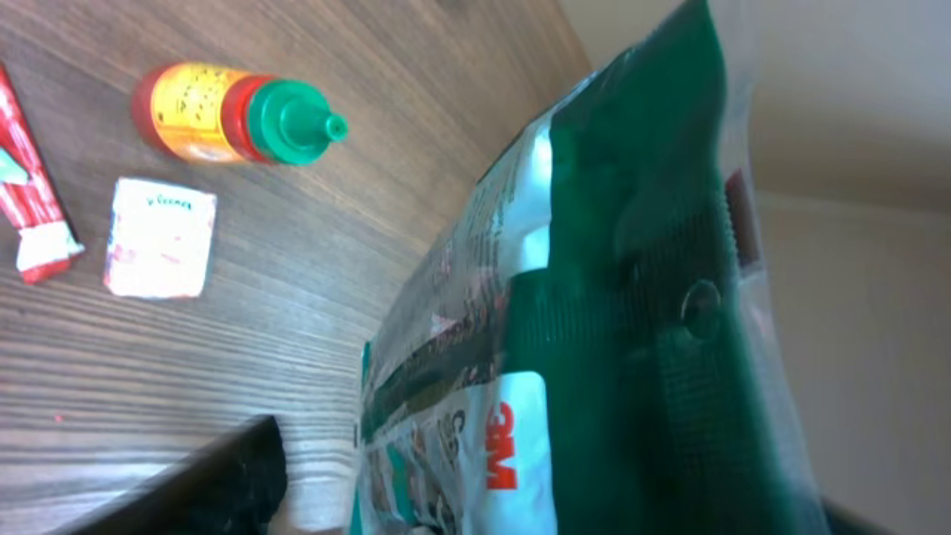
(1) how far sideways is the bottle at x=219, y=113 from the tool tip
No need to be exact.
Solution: Left 5 inches
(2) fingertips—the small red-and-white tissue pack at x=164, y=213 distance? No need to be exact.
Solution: 12 inches
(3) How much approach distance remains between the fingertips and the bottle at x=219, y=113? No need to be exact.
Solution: 7 inches
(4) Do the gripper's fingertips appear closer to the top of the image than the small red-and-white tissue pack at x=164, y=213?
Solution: No
